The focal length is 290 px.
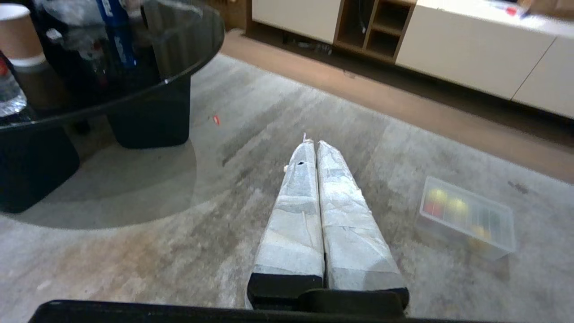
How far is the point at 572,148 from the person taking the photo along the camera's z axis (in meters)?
1.327

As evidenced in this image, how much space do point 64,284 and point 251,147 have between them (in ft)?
2.221

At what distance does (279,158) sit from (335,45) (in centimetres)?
96.8

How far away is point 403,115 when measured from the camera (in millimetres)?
1393

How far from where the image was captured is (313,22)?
168.2cm

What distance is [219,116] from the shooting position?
4.047 ft

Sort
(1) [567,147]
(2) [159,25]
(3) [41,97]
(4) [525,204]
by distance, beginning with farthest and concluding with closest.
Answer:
(1) [567,147] → (4) [525,204] → (2) [159,25] → (3) [41,97]

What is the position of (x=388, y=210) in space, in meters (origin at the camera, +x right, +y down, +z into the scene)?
(0.332, 0.145, 0.948)

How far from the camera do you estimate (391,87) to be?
1584 millimetres

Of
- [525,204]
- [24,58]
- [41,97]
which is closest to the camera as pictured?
[41,97]

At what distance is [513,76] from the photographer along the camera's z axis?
1.320 m

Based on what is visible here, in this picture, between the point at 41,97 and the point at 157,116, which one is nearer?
the point at 41,97

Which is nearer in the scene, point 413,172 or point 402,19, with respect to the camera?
point 413,172

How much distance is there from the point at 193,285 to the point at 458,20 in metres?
1.500

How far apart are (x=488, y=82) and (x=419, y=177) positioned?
0.720m

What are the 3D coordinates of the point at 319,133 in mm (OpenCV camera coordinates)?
(137, -135, 1214)

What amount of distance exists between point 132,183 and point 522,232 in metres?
1.273

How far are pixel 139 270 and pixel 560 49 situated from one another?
1735mm

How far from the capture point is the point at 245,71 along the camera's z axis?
5.125 ft

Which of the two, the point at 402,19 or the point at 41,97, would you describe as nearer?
the point at 41,97

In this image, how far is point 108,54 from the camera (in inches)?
26.27

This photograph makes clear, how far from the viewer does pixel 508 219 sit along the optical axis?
0.884 metres

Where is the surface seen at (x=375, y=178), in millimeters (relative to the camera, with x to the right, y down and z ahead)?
(322, 47, 1049)
